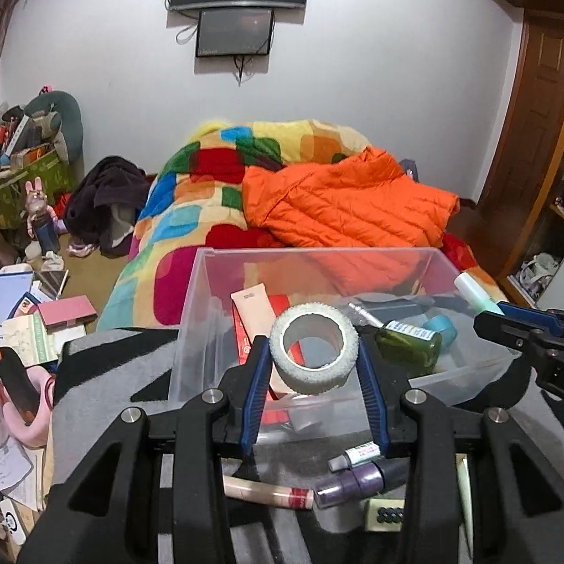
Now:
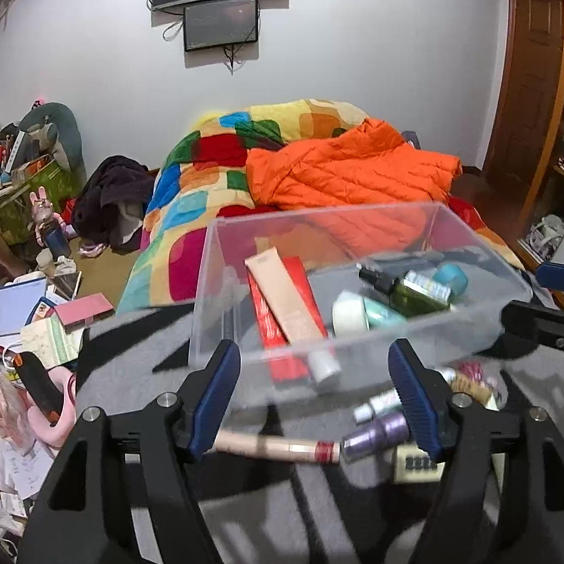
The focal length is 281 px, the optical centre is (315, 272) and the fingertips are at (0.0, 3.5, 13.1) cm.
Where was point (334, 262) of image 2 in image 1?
[322, 294]
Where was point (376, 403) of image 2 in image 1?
[353, 454]
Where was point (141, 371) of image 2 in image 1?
[120, 395]
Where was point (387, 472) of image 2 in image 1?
[359, 520]
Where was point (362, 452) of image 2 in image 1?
[335, 500]
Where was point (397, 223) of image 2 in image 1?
[389, 260]
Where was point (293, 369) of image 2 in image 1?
[273, 414]
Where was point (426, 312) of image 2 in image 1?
[411, 362]
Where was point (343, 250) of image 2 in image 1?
[331, 283]
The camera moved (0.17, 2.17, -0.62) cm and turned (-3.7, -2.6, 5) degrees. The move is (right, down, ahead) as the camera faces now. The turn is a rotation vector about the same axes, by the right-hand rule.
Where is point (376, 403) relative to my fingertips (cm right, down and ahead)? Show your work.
In image 1: (353, 454)
Lens distortion: too large to triangulate
Depth by eye ≈ 17.9 cm
Right of the camera ≈ 4.3 cm
Down from the camera ≈ 9.2 cm
From the fingertips = (right, down, depth) − fingertips = (4.3, 9.2, 17.9) − (0.0, 3.5, 13.1) = (4.3, 5.7, 4.8) cm
Would the fingertips close on that exact spot? no
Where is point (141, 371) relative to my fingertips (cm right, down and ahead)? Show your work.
In image 1: (120, 395)
Lens distortion: too large to triangulate
Depth by eye ≈ 19.6 cm
Right of the camera ≈ -15.0 cm
Down from the camera ≈ 8.5 cm
From the fingertips = (right, down, depth) − fingertips = (-15.0, 8.5, 19.6) − (0.0, 3.5, 13.1) = (-15.0, 5.0, 6.5) cm
Would the fingertips close on that exact spot? no
